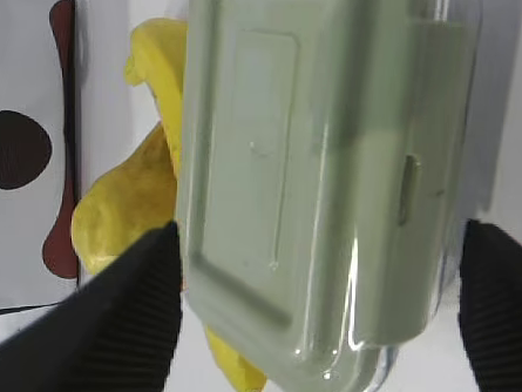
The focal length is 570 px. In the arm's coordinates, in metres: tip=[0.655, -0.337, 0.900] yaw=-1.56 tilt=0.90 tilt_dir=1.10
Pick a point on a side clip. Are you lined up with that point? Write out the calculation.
Side clip: pixel (413, 188)
Going straight down, the gripper lands at: (414, 236)
Gap right in the picture: about 0.000 m
Gap up in the picture: about 0.012 m
Picture right, in the arm's axes = (cos(yaw), sin(yaw)) = (cos(-1.56), sin(-1.56)) = (0.011, -1.000)
Picture up, in the arm's axes = (-sin(yaw), cos(yaw)) = (1.000, 0.011)
Move = gap right * picture right + gap up * picture up = 0.000 * (0.011, -1.000) + 0.012 * (1.000, 0.011) = (0.012, 0.000) m
Target = tip + move = (0.655, -0.337) + (0.012, 0.000) = (0.667, -0.337) m
Distance to move = sqrt(0.012^2 + 0.000^2) = 0.012 m
Lined up (within 0.02 m)? 0.012 < 0.02, so yes
